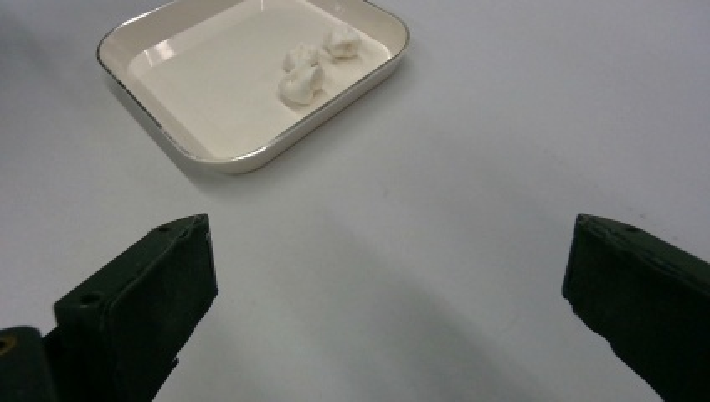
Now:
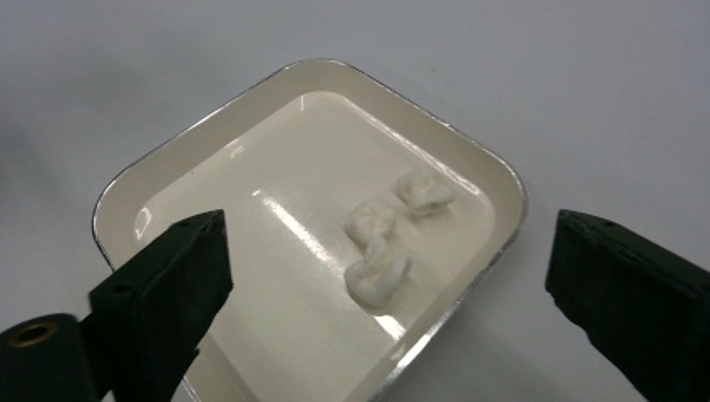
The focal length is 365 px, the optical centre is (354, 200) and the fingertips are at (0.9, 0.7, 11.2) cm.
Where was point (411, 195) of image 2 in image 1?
[331, 41]
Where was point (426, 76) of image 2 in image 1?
out of view
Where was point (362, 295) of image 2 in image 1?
[287, 93]
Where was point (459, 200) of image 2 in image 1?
[368, 51]
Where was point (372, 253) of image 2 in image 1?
[296, 67]
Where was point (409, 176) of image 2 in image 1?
[331, 30]
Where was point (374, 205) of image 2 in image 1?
[303, 44]
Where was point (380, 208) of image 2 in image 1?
[307, 46]
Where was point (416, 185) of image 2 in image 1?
[334, 32]
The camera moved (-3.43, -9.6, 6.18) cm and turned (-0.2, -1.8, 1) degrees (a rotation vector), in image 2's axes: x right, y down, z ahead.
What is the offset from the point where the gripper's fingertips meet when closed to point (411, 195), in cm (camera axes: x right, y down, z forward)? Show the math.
Match in image 1: (331, 41)
Lens distortion: small
With the camera's turn undone = (331, 41) rotated by (0.2, 1.8, -1) degrees = (340, 40)
Shift in y = 40 - 195 = -155 px
Pixels from centre = 40 - 200 = -160 px
Depth = (focal length * move down - pixels from centre * move ahead) / shift = (365 * (-9.6) - (-160) * 6.18) / (-155) = (-3504 - (-988.8)) / (-155) = -2515.2 / (-155) = 16.2 cm
Right of the camera = (x - centre x) * depth / focal length = (411 - 354) * 16.2 / 365 = 2.5 cm
Down from the camera = (y - centre y) * depth / focal length = (195 - 200) * 16.2 / 365 = -0.2 cm
From the fingertips = (right, down, depth) - fingertips = (2.5, -0.2, 16.2) - (0.9, 0.7, 11.2) = (1.6, -0.9, 5.0) cm
Would closing now pinch that exact spot? no
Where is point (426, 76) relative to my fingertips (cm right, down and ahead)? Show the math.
Match in image 1: out of view, so can't triangulate
Depth by eye ≈ 22.1 cm
Right of the camera = (x - centre x) * depth / focal length = (426 - 354) * 22.1 / 365 = 4.4 cm
Down from the camera = (y - centre y) * depth / focal length = (76 - 200) * 22.1 / 365 = -7.5 cm
From the fingertips = (right, down, depth) - fingertips = (4.4, -7.5, 22.1) - (0.9, 0.7, 11.2) = (3.5, -8.2, 10.9) cm
Would closing now pinch that exact spot? no
